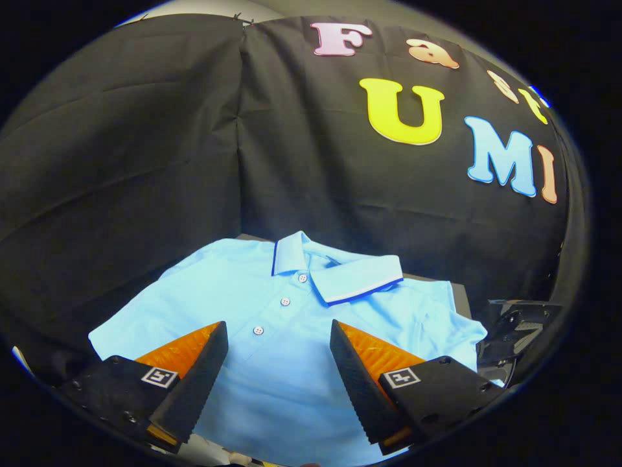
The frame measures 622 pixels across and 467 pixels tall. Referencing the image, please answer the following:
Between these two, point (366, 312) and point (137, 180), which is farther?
point (137, 180)

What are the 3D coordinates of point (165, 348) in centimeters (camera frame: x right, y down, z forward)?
(-8.2, 7.7, 8.4)

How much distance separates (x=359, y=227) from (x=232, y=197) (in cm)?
51.0

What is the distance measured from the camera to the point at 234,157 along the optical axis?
2.365 feet

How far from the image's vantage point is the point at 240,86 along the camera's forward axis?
60.8 cm

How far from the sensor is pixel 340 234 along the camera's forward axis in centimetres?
85.7

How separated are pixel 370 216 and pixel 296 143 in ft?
1.38

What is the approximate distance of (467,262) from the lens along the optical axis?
2.275 ft

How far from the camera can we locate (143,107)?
1.171ft

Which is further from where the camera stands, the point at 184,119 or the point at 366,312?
the point at 184,119

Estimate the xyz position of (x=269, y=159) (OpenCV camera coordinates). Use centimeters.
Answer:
(-15.1, -32.5, 75.0)

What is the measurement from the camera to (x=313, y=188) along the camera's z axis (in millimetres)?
802

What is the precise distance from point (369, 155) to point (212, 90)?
633 millimetres

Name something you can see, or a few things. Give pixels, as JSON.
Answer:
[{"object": "light-blue polo shirt", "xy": [279, 383]}]

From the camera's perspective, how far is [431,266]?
76.9 cm

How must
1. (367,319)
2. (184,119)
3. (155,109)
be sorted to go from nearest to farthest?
(367,319) → (155,109) → (184,119)

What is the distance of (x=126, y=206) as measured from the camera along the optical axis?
0.43 m

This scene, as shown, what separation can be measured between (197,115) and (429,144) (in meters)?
0.81
